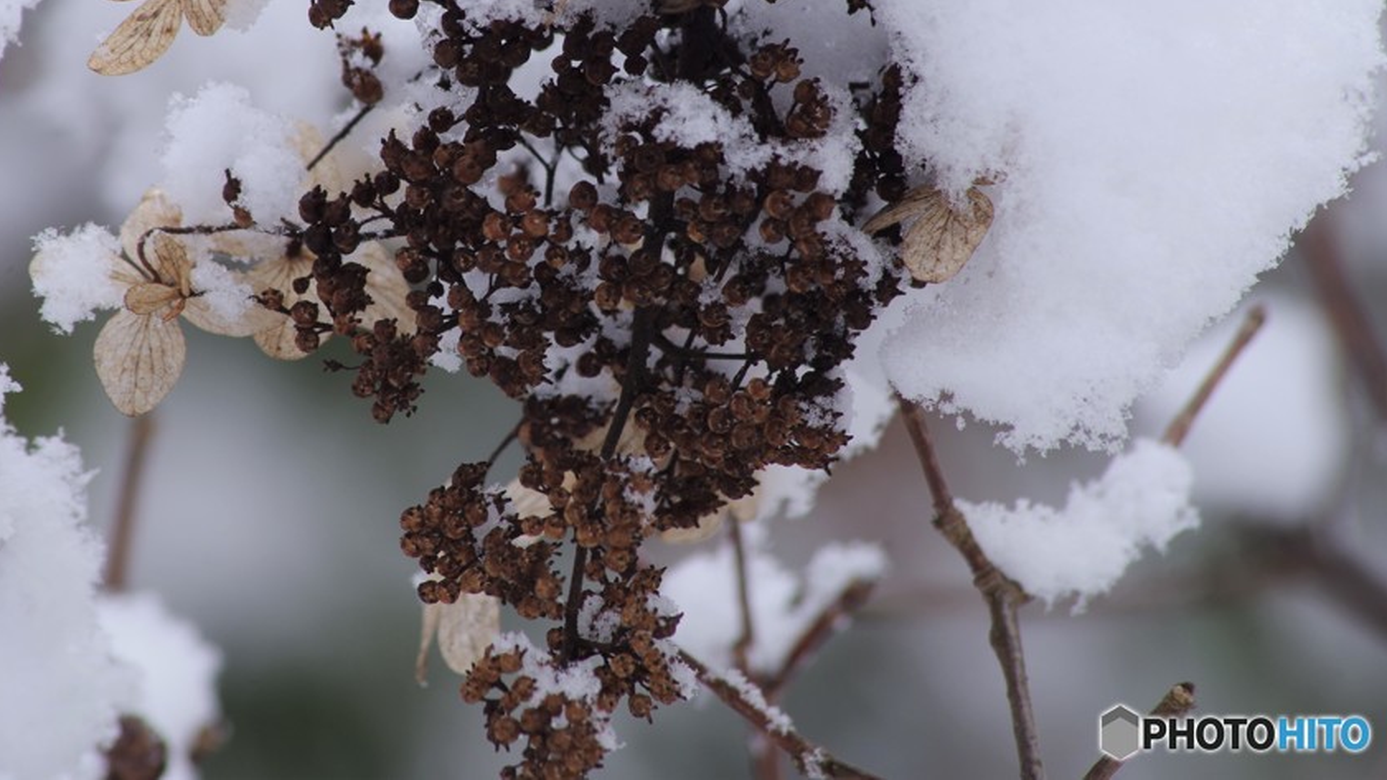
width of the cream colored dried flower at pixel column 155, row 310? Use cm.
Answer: 2.5 cm
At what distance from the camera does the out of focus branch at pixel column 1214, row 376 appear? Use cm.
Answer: 26.9 cm
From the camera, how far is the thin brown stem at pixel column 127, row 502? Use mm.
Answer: 313 mm
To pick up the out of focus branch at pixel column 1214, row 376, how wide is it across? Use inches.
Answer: 0.1 in
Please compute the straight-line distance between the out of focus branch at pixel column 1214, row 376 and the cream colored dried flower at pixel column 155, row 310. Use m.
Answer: 0.145 m
